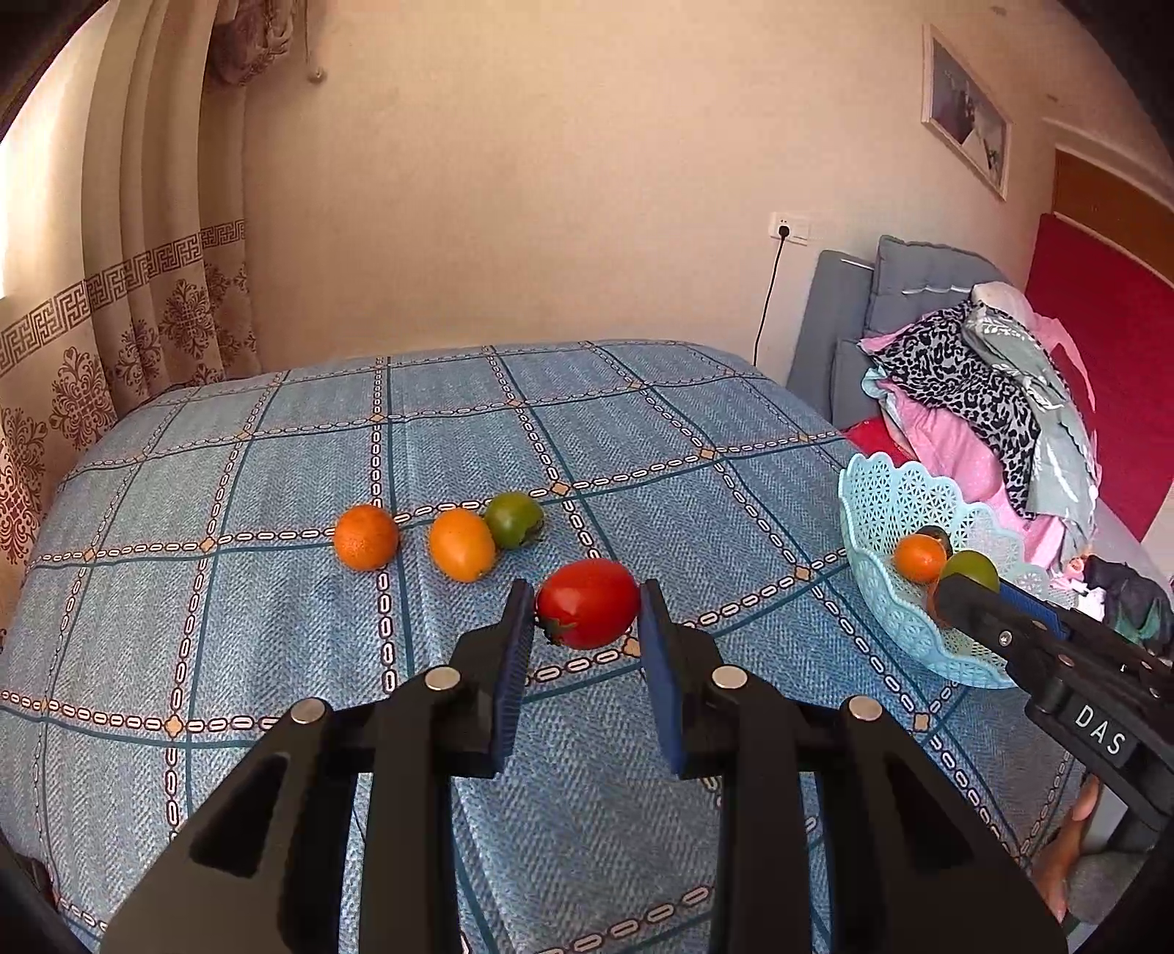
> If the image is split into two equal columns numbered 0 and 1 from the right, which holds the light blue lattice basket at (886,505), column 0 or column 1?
column 0
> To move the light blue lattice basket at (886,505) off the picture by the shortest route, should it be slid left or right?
right
